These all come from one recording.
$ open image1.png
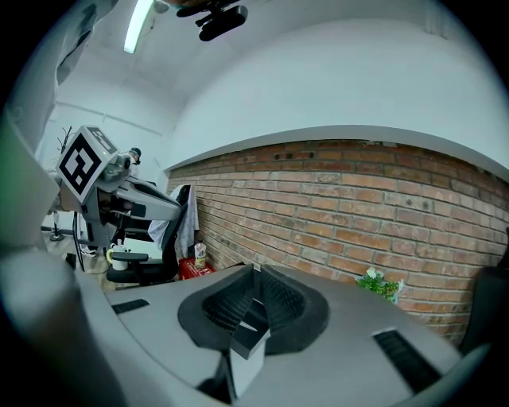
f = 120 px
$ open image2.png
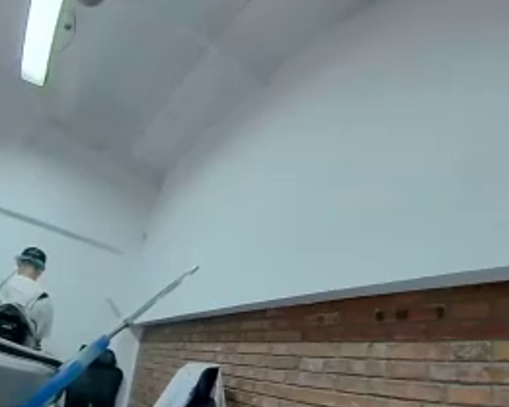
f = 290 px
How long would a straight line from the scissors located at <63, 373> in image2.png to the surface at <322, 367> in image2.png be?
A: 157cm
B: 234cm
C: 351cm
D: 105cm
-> D
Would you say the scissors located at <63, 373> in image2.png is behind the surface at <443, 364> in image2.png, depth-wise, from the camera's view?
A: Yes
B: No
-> B
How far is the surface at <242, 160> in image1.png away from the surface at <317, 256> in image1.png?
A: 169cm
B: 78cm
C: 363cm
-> B
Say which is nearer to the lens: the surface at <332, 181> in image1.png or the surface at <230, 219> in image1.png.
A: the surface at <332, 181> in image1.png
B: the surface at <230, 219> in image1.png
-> A
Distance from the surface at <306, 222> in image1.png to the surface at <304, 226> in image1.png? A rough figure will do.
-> 2cm
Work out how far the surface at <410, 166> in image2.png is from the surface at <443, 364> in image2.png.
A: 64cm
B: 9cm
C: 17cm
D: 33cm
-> A
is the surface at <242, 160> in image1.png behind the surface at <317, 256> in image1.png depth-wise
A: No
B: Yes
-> B
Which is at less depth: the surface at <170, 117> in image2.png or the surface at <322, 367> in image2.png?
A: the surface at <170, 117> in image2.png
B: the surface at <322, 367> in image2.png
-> B
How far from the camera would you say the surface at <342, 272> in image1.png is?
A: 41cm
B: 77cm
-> A
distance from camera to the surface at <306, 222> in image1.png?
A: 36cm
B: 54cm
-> B
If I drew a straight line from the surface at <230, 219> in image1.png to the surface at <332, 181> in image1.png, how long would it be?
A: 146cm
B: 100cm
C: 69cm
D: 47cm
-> C
